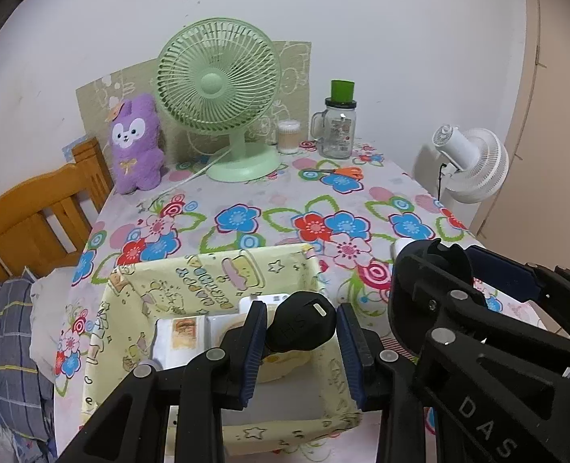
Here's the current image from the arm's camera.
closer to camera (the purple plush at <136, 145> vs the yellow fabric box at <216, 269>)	yellow fabric box
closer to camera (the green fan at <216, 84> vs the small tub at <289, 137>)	green fan
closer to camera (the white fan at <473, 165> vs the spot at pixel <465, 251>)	spot at pixel <465, 251>
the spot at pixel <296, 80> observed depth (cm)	54.2
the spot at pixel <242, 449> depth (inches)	3.8
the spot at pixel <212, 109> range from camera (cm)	35.6
